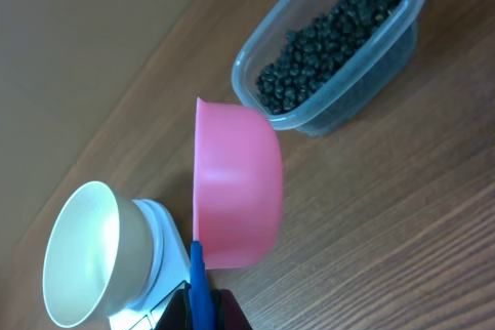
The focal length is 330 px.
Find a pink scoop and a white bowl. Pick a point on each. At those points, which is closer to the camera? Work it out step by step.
Pink scoop: at (239, 167), depth ≈ 12.2 cm
White bowl: at (99, 249), depth ≈ 45.1 cm
Depths: 12.2 < 45.1
Closer: pink scoop
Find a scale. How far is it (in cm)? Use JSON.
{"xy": [133, 322], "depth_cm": 40.1}
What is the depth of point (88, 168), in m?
0.652
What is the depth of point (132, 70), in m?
0.612
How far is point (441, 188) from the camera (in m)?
0.246
